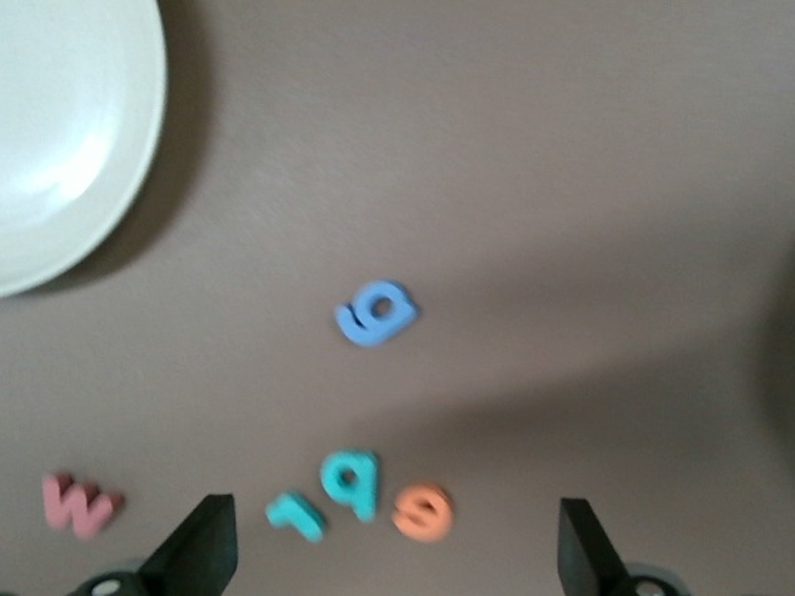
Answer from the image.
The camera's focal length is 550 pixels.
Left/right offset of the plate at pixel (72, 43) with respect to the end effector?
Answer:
left: 14.9 centimeters
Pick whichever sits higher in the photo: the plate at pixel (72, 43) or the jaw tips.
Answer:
the plate at pixel (72, 43)
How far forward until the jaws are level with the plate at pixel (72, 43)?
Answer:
9.8 centimeters
